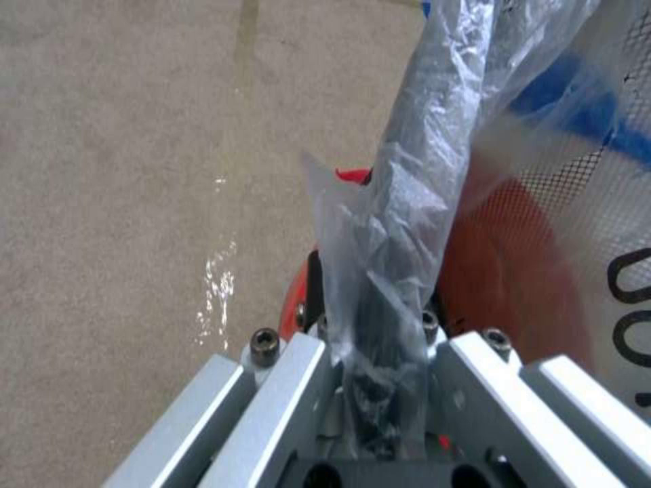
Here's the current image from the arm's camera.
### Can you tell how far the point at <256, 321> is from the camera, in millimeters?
412 mm

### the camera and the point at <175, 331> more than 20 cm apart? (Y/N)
Y

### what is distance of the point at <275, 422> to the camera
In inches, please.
2.6 in

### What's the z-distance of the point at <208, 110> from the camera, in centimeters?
60.0 cm

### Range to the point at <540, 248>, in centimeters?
20.3 cm

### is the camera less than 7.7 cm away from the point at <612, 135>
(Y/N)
N

